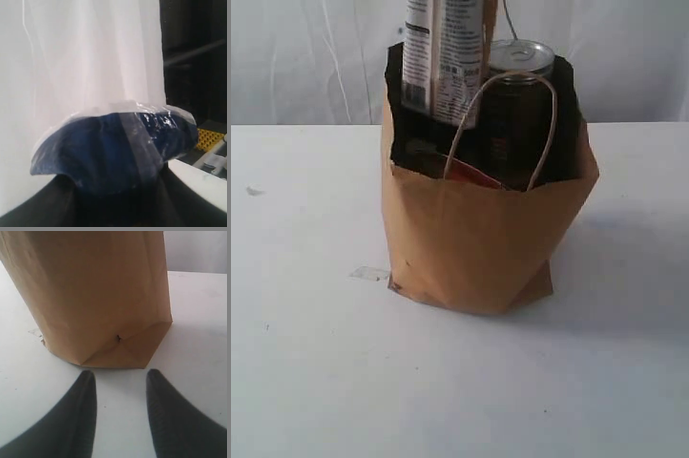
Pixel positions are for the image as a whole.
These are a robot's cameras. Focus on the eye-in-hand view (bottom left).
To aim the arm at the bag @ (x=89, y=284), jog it 30mm to the left and 7mm up.
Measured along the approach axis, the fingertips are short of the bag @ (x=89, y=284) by 197mm.
